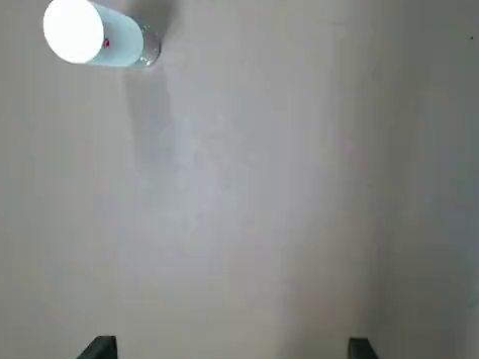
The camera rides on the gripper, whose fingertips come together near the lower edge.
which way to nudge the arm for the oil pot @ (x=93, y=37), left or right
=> Left
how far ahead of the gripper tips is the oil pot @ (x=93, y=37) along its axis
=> ~23.6 cm
